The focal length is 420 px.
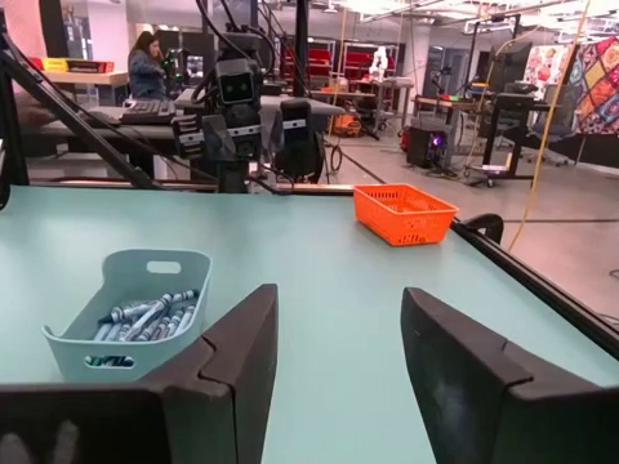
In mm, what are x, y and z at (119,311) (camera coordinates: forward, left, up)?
(381, 175, -73)

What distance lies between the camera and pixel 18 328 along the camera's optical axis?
36.2 centimetres

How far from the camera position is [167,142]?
109.3 centimetres

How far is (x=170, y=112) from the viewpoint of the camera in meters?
1.187

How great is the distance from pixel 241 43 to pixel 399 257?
1.254ft

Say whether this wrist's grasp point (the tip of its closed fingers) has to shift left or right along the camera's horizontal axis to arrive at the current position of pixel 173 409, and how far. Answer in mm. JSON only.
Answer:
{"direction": "left", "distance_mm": 21}

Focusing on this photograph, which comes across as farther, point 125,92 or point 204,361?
point 125,92

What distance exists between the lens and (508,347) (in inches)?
2.88

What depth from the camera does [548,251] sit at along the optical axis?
2883 mm

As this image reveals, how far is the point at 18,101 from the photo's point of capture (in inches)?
27.14

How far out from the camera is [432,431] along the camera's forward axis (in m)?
0.083

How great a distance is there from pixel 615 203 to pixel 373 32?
10.256ft

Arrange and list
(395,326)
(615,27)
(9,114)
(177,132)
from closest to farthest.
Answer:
(395,326) < (177,132) < (9,114) < (615,27)

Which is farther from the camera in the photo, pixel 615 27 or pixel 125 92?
pixel 615 27

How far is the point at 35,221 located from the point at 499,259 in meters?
0.660

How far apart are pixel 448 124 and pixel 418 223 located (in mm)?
4292

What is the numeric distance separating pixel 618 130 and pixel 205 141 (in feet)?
18.593

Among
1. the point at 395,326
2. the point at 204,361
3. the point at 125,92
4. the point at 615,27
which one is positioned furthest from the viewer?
the point at 615,27

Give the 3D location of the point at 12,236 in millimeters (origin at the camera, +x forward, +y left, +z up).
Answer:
(543, 392, -6)

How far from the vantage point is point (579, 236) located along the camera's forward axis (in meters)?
3.243

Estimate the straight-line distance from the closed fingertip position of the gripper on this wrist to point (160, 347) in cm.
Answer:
20.1

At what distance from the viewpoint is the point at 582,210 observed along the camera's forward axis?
3.866 meters

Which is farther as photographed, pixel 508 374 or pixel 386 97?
pixel 386 97

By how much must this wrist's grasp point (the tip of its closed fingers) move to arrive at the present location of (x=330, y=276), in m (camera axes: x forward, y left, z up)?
(0.403, -0.017, -0.035)

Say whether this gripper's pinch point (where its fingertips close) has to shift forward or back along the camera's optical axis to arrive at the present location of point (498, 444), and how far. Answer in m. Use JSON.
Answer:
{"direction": "back", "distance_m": 0.048}

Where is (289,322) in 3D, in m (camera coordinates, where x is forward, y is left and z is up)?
(0.413, 0.020, -0.089)

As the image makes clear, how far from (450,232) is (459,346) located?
653 mm
